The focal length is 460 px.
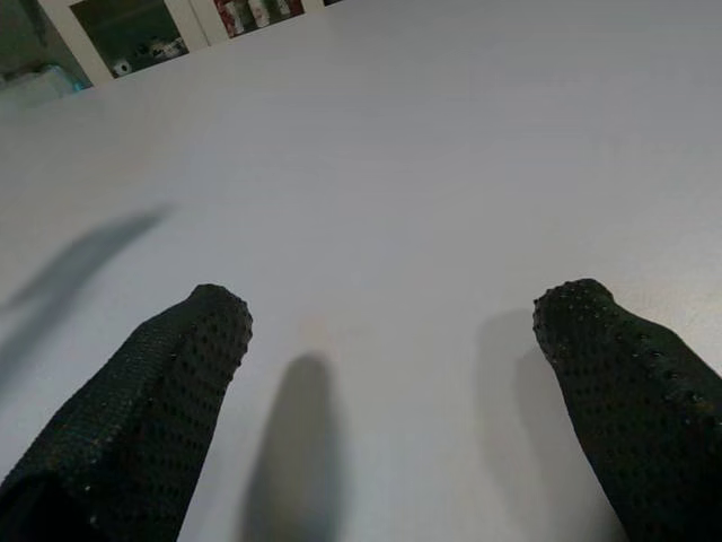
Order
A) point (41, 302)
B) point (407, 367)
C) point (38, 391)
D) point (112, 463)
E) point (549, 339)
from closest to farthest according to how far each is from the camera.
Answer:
point (112, 463)
point (549, 339)
point (407, 367)
point (38, 391)
point (41, 302)

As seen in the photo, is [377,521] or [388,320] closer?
[377,521]

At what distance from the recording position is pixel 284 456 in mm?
113

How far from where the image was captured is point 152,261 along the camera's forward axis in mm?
211

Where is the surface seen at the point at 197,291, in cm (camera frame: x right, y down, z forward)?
(-3.3, 0.5, 9.4)

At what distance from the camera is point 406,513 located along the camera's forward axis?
0.312 feet

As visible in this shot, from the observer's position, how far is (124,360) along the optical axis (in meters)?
0.068

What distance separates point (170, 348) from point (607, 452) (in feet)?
0.244

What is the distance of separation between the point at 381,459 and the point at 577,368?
0.048m

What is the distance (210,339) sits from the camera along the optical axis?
8.3 centimetres

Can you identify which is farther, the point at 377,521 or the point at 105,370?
the point at 377,521

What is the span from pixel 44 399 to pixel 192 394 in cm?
12.4

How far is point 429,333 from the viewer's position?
0.425 ft

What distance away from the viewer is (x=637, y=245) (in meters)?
0.131

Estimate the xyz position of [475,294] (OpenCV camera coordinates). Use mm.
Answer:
(34, 8, 135)

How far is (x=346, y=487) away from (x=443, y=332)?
48 mm

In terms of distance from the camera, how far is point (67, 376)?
6.58 inches

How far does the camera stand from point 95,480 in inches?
2.17

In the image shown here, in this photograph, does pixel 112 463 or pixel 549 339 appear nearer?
pixel 112 463

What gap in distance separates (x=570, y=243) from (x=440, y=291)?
1.66 inches

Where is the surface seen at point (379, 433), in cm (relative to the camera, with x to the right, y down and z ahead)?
(0.5, 4.0, 11.1)

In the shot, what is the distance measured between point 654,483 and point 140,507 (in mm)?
73

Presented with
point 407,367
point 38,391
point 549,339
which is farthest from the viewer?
point 38,391
